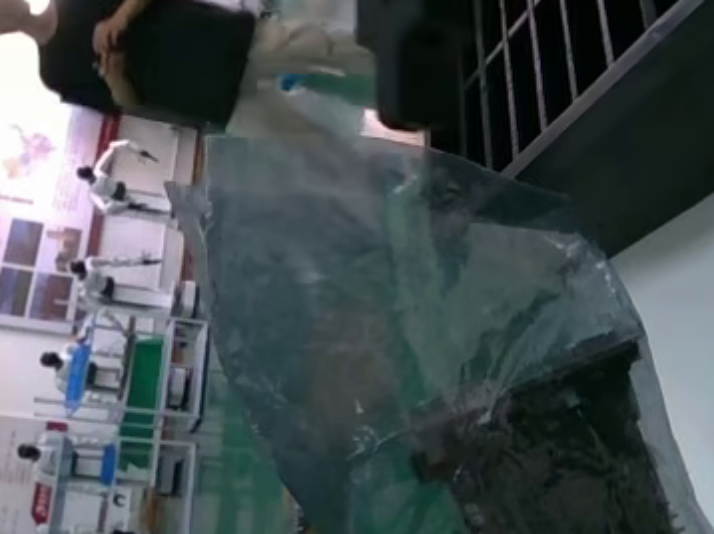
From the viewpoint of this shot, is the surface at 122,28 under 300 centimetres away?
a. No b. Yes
b

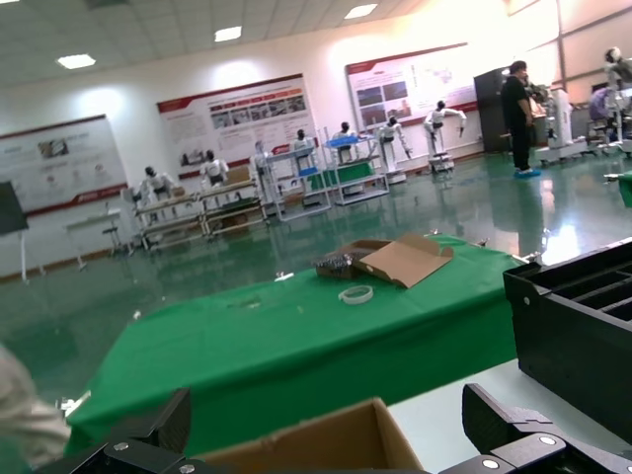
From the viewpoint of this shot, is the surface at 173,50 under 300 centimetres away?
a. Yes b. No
b

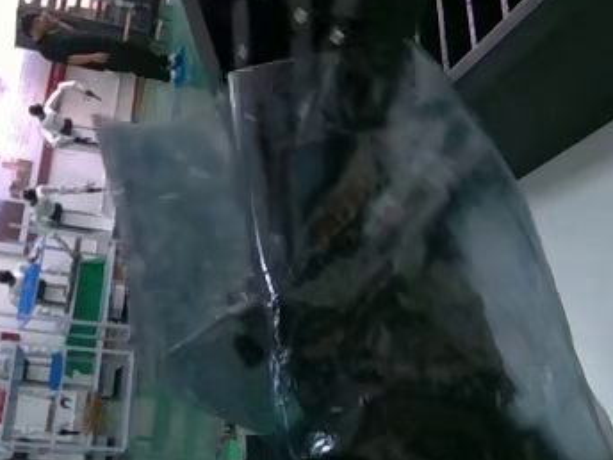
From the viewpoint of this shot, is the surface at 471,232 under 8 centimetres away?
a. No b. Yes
a

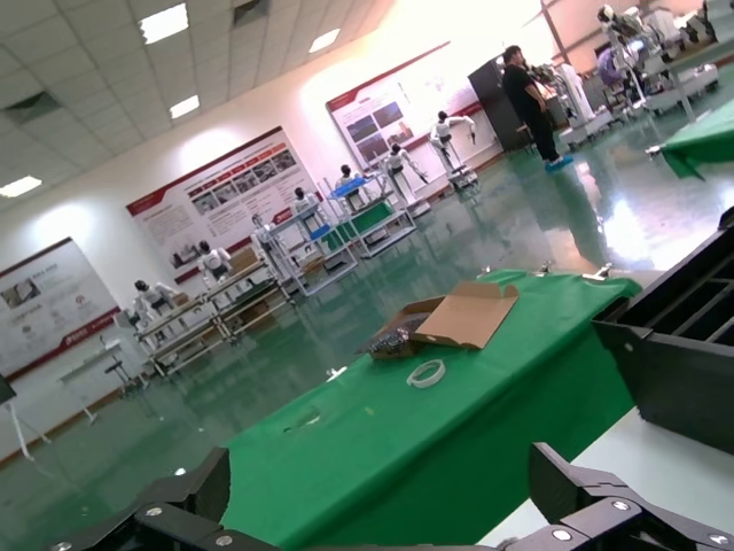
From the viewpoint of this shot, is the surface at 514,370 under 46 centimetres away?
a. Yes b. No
b

